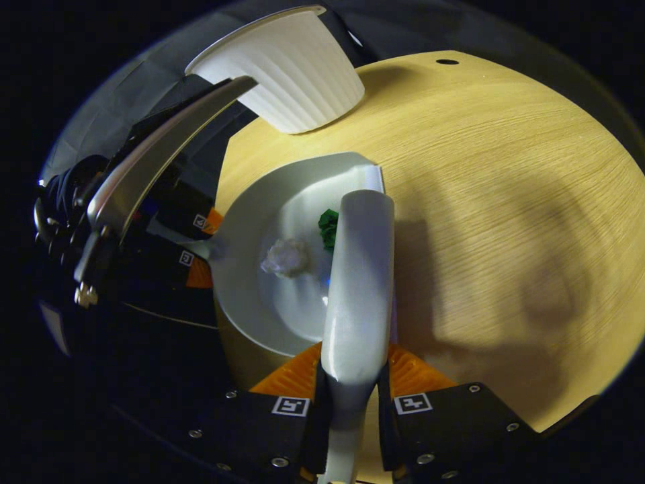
the spot at pixel (269,386) camera distance: 7.8 centimeters
measured distance the spot at pixel (459,156) to the spot at pixel (388,398): 24.0 centimeters
sensor-to-spot at pixel (378,377) distance: 9.0 centimeters
the spot at pixel (297,370) distance from viewpoint: 9.6 centimeters
depth offset the spot at pixel (471,135) relative to the spot at pixel (388,398): 10.4 centimeters
nearest to cam (the spot at pixel (294,138)|the spot at pixel (459,156)): the spot at pixel (459,156)
distance the spot at pixel (294,138) to the spot at pixel (297,370): 36.7 centimeters
